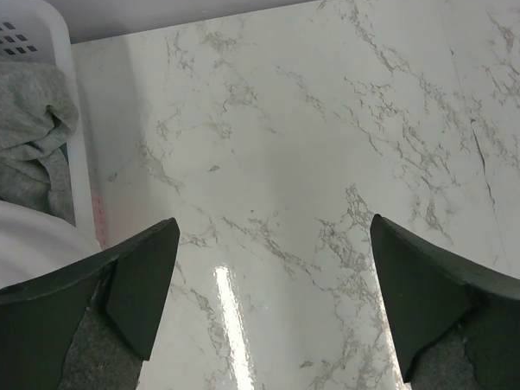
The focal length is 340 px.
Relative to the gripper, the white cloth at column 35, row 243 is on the left.
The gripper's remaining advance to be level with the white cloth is 1.5 in.
